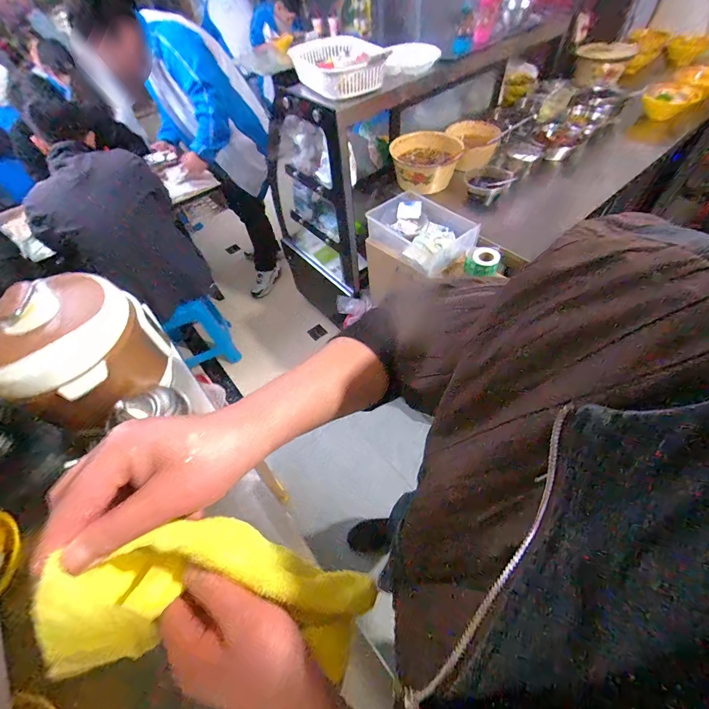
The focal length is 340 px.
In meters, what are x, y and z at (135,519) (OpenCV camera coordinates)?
(-0.125, 0.094, 0.196)

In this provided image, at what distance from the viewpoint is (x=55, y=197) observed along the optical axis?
1319 mm

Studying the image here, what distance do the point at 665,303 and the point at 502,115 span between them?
1.527 meters

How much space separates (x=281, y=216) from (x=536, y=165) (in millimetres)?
1144

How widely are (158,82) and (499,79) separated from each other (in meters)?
1.501

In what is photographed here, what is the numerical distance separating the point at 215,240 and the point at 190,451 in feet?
6.942

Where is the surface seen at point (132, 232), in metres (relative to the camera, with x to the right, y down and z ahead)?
(-0.992, -0.545, 1.529)

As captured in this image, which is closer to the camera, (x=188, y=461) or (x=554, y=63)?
(x=188, y=461)

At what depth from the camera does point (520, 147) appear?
4.104 ft

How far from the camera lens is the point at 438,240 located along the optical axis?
3.339ft

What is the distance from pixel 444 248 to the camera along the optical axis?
3.346ft

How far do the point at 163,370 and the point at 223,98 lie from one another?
4.890 feet

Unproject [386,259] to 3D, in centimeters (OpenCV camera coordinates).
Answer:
(10.4, -30.8, 111.6)

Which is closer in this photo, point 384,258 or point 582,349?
point 582,349

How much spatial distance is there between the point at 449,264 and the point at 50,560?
960 millimetres

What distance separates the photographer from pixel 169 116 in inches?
70.57

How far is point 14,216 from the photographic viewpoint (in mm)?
1574

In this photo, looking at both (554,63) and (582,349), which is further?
(554,63)

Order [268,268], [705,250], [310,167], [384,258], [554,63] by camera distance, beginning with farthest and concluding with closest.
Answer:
[268,268]
[554,63]
[310,167]
[384,258]
[705,250]

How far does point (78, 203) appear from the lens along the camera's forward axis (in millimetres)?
1369

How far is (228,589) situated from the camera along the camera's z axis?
24.5 cm

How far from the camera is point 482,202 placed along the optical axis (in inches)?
46.36

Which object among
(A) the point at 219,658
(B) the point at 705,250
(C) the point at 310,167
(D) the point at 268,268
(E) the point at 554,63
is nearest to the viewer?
(B) the point at 705,250
